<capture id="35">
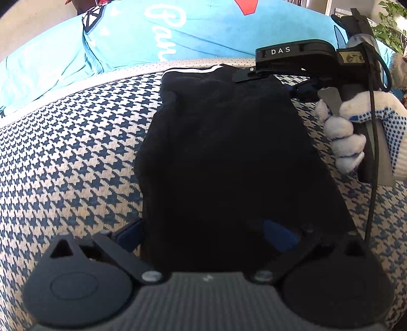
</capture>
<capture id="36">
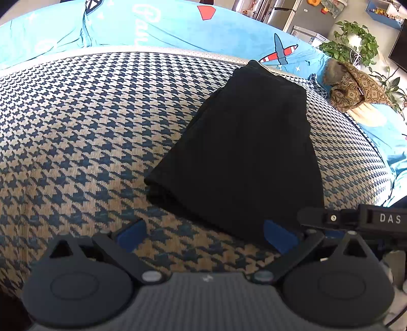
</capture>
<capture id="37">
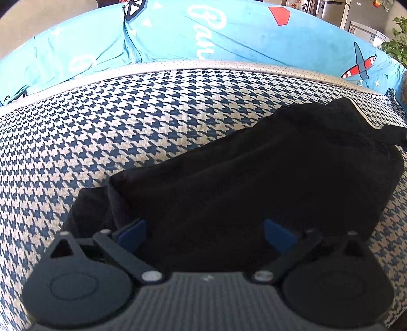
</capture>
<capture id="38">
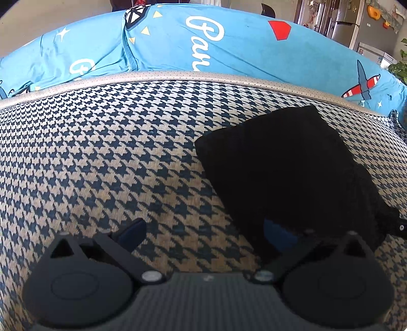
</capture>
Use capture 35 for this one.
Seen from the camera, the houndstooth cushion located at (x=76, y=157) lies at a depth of 20.3 cm.
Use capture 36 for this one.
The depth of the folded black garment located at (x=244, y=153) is 22.9 cm.
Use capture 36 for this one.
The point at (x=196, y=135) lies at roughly 22.0 cm from the camera.
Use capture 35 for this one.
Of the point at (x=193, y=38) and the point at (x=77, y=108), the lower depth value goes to the point at (x=77, y=108).
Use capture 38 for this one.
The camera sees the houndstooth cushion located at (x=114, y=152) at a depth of 21.7 cm.
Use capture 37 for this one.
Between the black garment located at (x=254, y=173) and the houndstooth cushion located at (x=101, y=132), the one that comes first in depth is the black garment.
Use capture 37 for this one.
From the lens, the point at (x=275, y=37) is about 32.6 cm away.
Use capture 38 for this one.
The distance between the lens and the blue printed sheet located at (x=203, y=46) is 33.5 cm.
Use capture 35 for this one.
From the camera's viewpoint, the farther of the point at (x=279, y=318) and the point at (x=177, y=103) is the point at (x=177, y=103).
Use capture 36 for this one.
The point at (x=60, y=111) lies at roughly 20.8 cm from the camera.
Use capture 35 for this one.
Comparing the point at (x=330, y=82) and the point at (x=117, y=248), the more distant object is the point at (x=330, y=82).
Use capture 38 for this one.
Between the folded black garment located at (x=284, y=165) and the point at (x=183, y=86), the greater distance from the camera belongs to the point at (x=183, y=86).
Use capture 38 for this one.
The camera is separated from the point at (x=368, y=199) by 15.6 cm.
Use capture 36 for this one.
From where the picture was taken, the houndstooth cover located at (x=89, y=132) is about 20.0 cm away.
